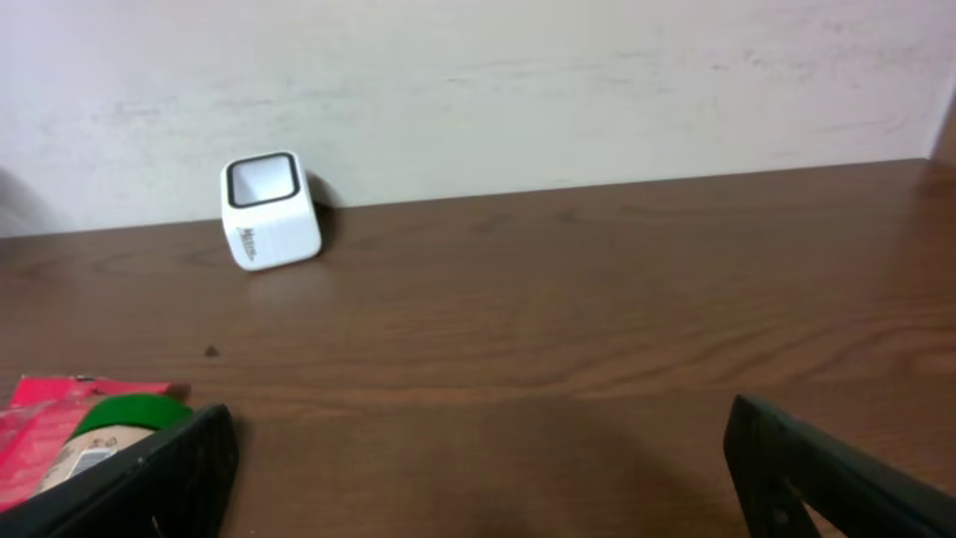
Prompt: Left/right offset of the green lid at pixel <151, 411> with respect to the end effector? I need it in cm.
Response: left 16.9 centimeters

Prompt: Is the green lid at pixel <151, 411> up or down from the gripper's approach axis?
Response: down

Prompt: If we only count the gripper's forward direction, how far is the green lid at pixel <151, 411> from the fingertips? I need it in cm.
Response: 12.4 centimeters

